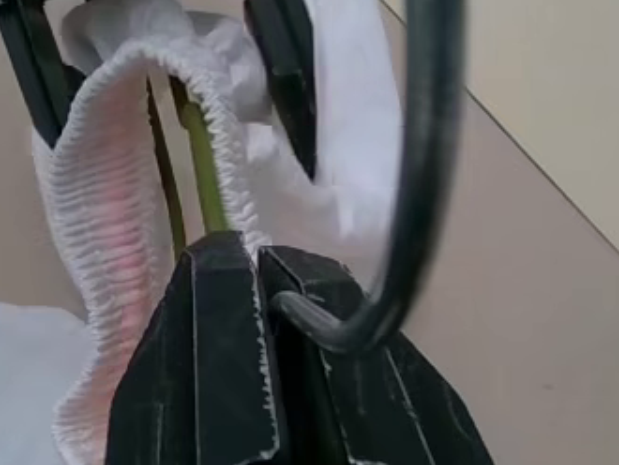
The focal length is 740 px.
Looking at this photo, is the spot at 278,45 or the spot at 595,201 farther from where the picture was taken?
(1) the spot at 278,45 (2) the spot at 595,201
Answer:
(2) the spot at 595,201
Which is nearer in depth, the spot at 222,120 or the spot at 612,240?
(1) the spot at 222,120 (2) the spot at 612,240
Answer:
(1) the spot at 222,120
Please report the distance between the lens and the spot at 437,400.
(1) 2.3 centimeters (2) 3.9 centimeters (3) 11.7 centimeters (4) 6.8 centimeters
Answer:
(4) 6.8 centimeters
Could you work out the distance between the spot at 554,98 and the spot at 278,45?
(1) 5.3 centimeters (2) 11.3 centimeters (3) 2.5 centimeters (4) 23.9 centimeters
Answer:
(4) 23.9 centimeters
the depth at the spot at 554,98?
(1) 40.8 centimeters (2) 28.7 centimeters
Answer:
(1) 40.8 centimeters
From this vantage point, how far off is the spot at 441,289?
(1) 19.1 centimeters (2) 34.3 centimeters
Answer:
(2) 34.3 centimeters
